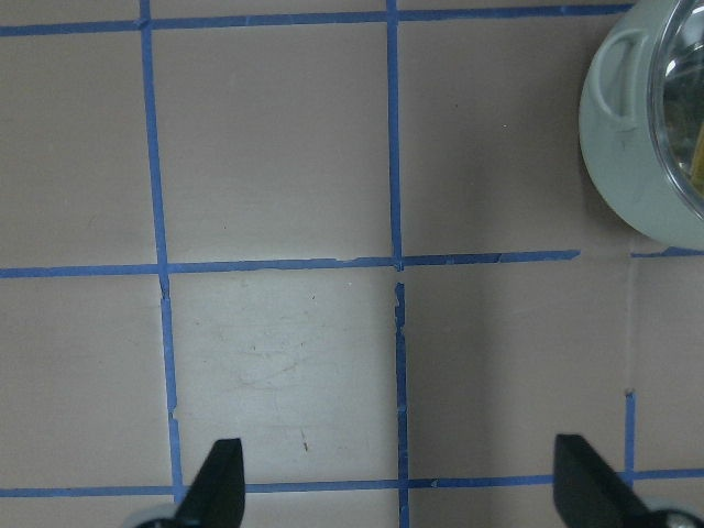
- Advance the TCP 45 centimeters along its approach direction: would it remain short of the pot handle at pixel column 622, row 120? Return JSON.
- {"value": false}
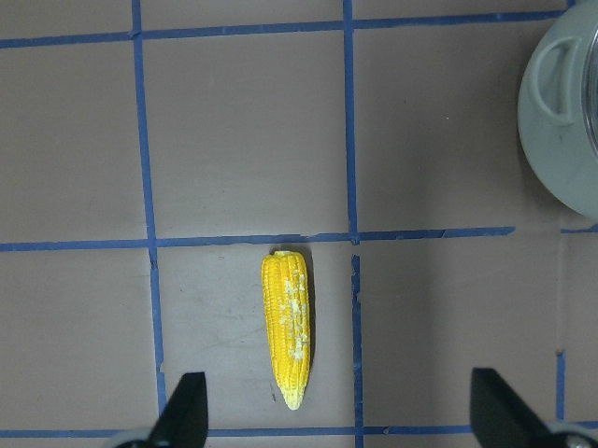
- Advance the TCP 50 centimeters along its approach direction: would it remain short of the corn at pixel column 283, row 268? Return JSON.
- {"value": false}
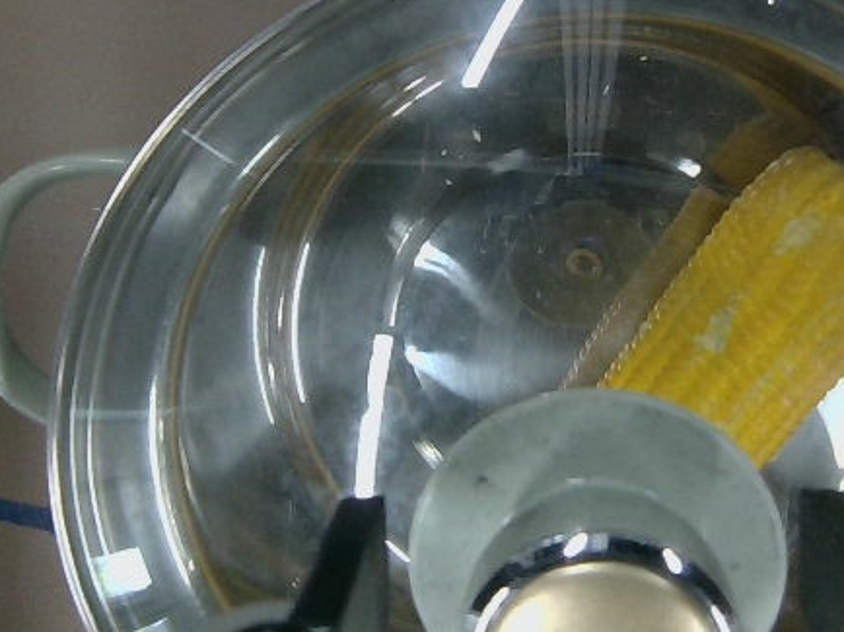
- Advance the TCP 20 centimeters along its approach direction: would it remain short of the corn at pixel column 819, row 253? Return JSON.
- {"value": false}
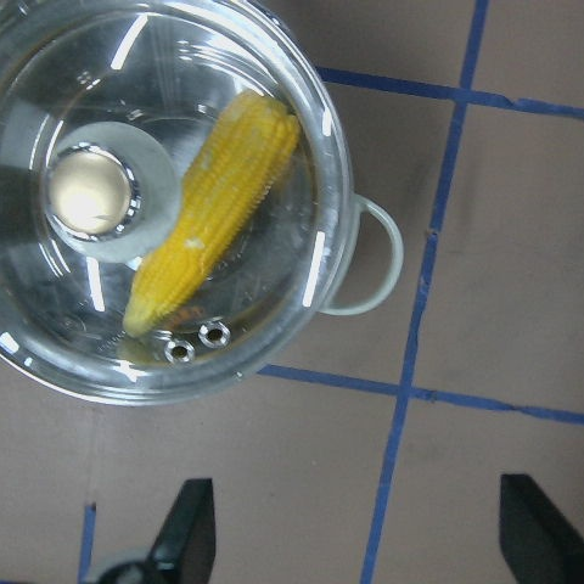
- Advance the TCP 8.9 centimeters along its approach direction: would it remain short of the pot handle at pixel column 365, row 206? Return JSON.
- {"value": true}
